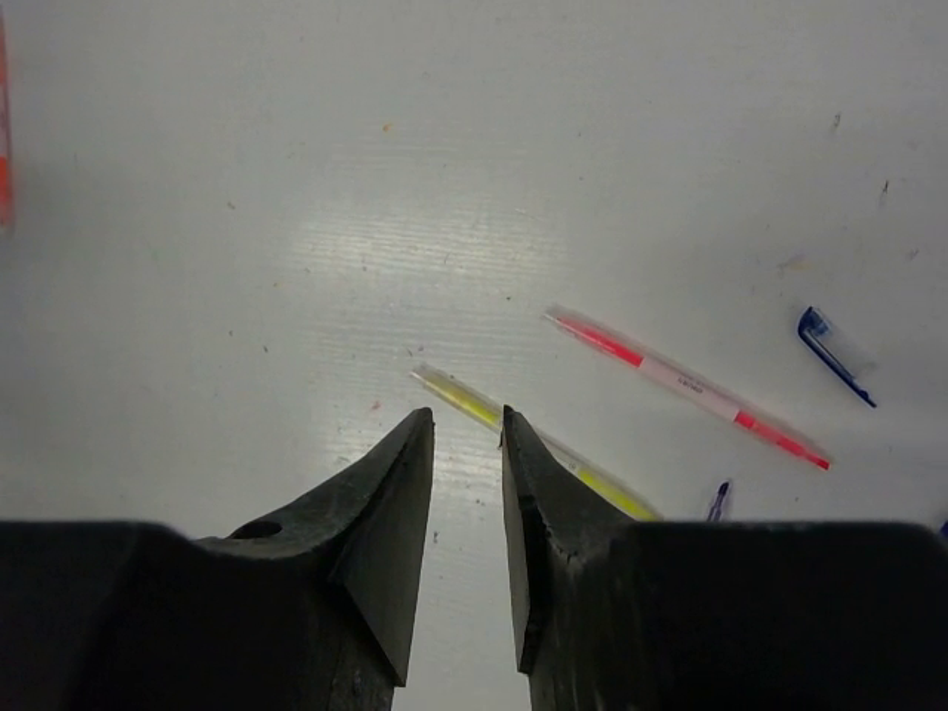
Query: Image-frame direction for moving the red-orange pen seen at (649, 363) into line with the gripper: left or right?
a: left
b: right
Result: a
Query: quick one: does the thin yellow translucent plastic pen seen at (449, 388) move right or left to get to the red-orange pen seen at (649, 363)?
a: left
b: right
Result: b
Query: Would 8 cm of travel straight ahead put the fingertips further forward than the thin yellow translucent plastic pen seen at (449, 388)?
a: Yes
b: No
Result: b
